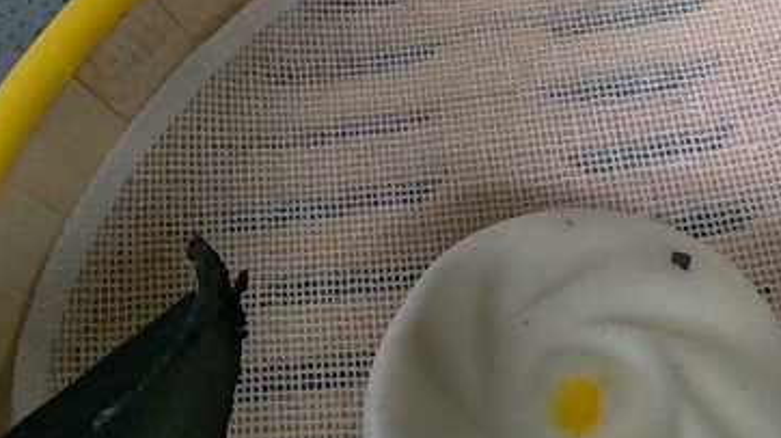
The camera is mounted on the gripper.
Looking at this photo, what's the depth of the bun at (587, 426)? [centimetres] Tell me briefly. About 9.5 centimetres.
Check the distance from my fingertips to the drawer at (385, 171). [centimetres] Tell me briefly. I can't spot any drawer.
